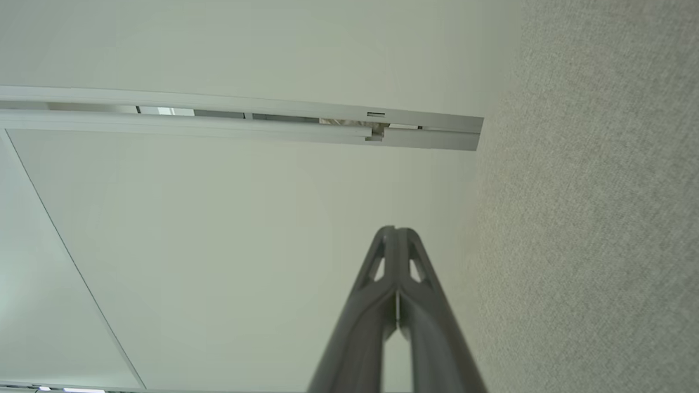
Determine whether the point at (x=578, y=360) is positioned at a distance of less than 0.4 m from the camera.
Answer:
Yes
Depth reading at the point at (x=622, y=61)?
Answer:
0.169 m
Estimate how far from the lens the point at (x=652, y=97) is.
Answer:
0.150 m
I'm trying to tell which is farther from the camera, the point at (x=678, y=5) or the point at (x=614, y=144).
Answer:
The point at (x=614, y=144)
does the point at (x=579, y=203) sit closer to the lens than the point at (x=674, y=143) does
Answer:
No
Find the distance between the point at (x=622, y=61) and the point at (x=578, y=360).
Answer:
0.176 m
